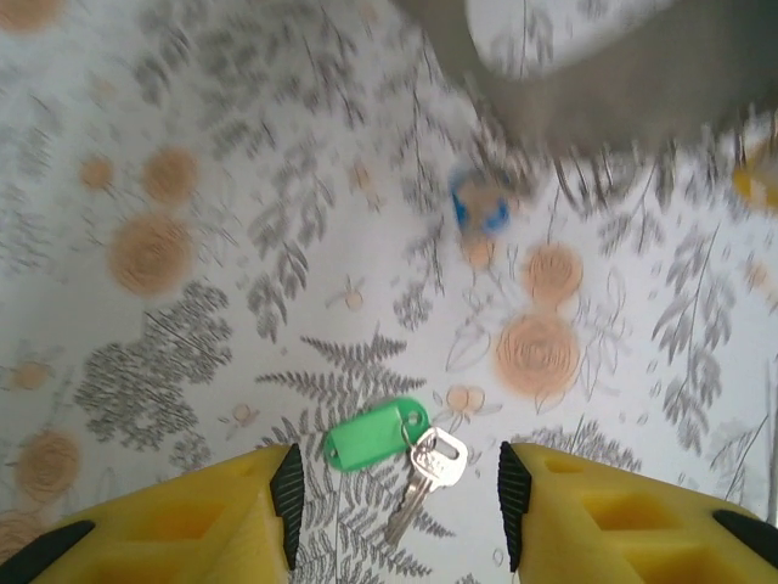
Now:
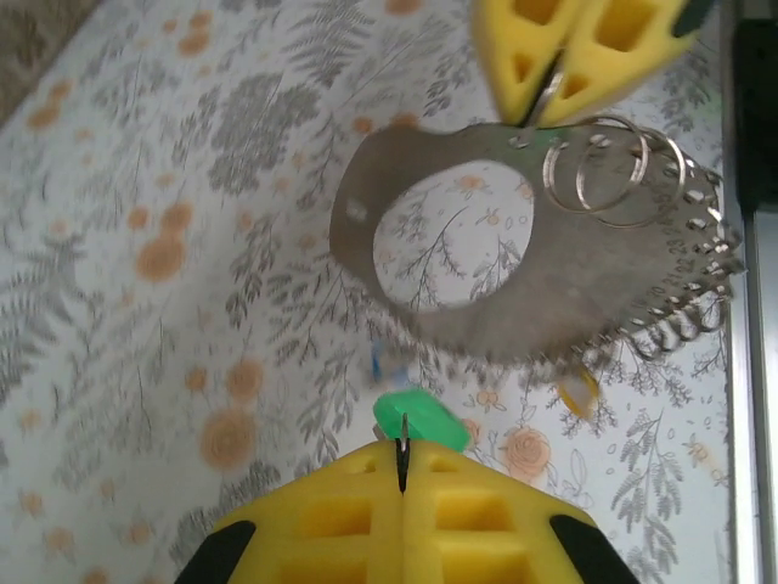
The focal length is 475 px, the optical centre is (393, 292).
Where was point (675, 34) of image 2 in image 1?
moved
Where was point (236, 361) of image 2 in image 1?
[156, 151]
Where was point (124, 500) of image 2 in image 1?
[1, 334]
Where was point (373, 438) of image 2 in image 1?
[355, 253]
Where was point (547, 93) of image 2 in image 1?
out of view
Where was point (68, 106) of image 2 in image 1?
out of view
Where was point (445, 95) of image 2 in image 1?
out of view
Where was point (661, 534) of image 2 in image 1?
[707, 365]
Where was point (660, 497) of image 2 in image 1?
[708, 324]
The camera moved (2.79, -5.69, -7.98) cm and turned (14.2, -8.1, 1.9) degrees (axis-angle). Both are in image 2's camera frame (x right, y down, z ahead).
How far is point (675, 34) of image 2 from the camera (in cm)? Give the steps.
In image 1: it moved, so can't triangulate
Estimated depth ≈ 10.1 cm
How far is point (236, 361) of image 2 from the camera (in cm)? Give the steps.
In image 1: (156, 151)
Lens distortion: small
With the camera's turn undone = (156, 151) rotated by (-14.2, 8.1, -1.9) degrees = (240, 283)
Shift in y = 283 − 361 = -78 px
Pixels from centre = 283 − 292 = -9 px
Depth = (focal length × move down − pixels from centre × move ahead) / shift = (475 × (-5.69) − (-9) × (-7.98)) / (-78) = (-2702.75 − 71.82) / (-78) = -2774.57 / (-78) = 35.6 cm
